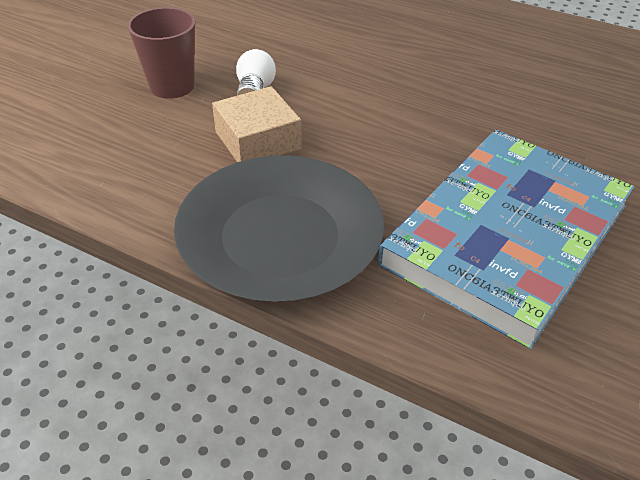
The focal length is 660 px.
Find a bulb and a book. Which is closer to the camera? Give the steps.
Bulb: at (254, 71), depth ≈ 70.2 cm
Book: at (507, 234), depth ≈ 55.0 cm
Comparison: 55.0 < 70.2
Closer to the camera: book
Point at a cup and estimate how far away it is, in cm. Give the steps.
Pixel: (168, 53)
Endpoints: (161, 8), (161, 97)
Size in pixels = 97 - 8 = 89 px
True size ≈ 9.4 cm
Distance = focal length * true size / size in pixels = 660 * 9.4 / 89 = 69.7 cm
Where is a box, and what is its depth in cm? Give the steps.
Pixel: (257, 125)
Endpoints: (219, 136), (296, 115)
Size in pixels = sqrt((296 - 219)^2 + (136 - 115)^2) = 80 px
True size ≈ 8.2 cm
Distance = focal length * true size / size in pixels = 660 * 8.2 / 80 = 67.6 cm
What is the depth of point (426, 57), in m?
0.794
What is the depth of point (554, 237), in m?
0.548
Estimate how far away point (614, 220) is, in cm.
59.7
